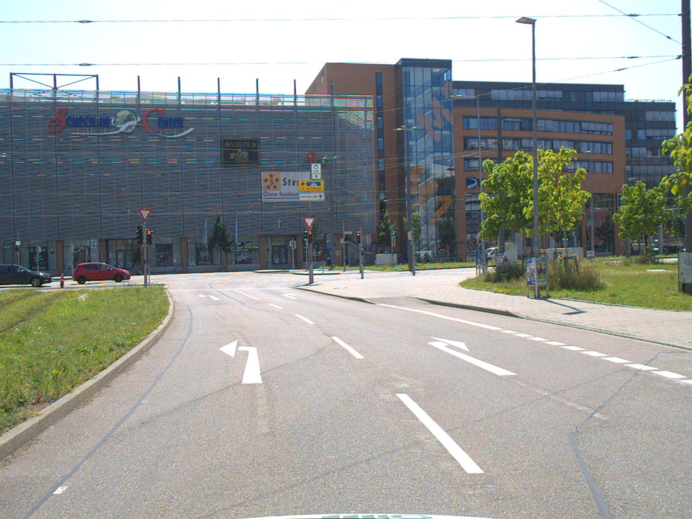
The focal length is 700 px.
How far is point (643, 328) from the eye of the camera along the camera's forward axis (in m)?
14.2

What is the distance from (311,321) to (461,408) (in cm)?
1053

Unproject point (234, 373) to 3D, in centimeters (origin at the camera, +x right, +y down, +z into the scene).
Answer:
(-152, 149, 955)

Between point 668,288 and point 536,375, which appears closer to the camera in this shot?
point 536,375

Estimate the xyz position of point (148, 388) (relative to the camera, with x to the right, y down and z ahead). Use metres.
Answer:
(-2.42, 1.51, 8.56)

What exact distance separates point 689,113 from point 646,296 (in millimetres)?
5163

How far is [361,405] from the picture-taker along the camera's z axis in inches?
290

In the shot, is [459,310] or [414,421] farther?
[459,310]

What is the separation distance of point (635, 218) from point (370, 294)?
115 feet

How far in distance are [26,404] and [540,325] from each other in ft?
37.1

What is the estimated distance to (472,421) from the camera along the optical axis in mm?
6597

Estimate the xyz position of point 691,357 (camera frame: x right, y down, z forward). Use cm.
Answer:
(513, 139, 1043)

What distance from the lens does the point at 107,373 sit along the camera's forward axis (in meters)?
9.01

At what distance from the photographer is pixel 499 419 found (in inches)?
260

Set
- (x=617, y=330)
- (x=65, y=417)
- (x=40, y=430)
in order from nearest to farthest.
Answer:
(x=40, y=430) → (x=65, y=417) → (x=617, y=330)

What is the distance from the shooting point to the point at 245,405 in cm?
744

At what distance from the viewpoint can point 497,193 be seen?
34.1 m

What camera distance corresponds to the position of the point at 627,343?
1249cm

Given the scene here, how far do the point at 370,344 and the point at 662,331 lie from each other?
223 inches

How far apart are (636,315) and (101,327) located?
12130 millimetres

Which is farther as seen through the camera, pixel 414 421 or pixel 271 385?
pixel 271 385

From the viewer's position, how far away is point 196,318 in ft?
63.2

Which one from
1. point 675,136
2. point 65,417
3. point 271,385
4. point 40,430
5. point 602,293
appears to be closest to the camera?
point 40,430
